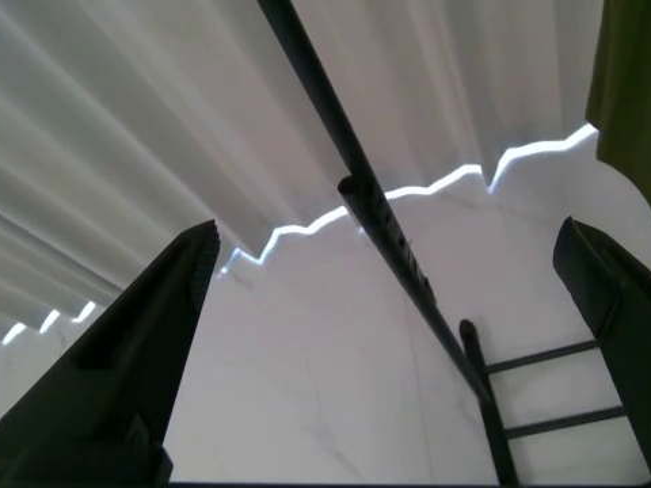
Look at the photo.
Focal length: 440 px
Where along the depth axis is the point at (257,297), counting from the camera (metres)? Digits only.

1.41

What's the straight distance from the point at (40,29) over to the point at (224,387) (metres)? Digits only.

0.97

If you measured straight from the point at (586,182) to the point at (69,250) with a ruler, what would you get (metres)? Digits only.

1.54

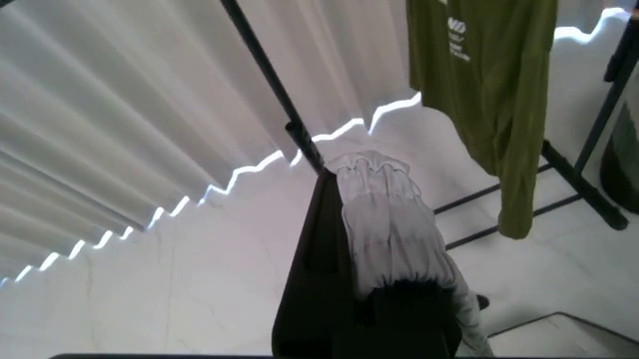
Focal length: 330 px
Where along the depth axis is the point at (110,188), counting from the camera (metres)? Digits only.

1.51

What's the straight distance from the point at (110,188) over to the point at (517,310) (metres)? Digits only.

1.70

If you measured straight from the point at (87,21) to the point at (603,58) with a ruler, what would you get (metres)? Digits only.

1.92

